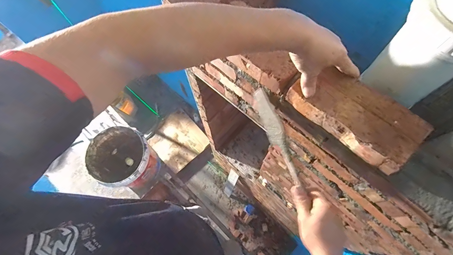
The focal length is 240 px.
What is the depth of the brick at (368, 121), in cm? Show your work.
Endpoints: (297, 80), (409, 158)
Real size ≈ 23.9 cm
Size in pixels = sqrt((409 - 297)^2 + (158 - 80)^2) = 136 px
Distance = focal length * real size / size in pixels = 240 * 23.9 / 136 = 42.2 cm
